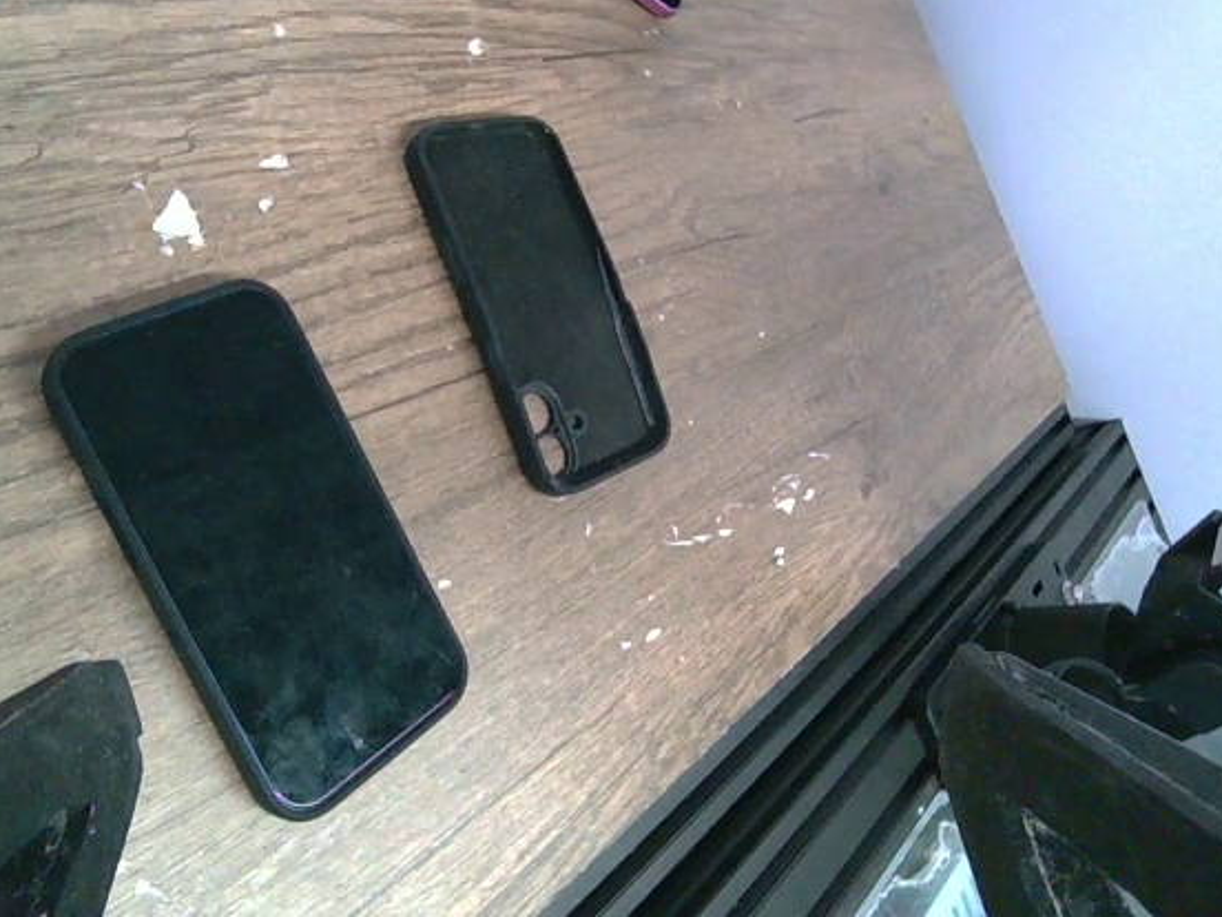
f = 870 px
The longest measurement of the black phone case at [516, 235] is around fifteen centimetres.
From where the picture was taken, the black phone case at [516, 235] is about thirty-five centimetres away.
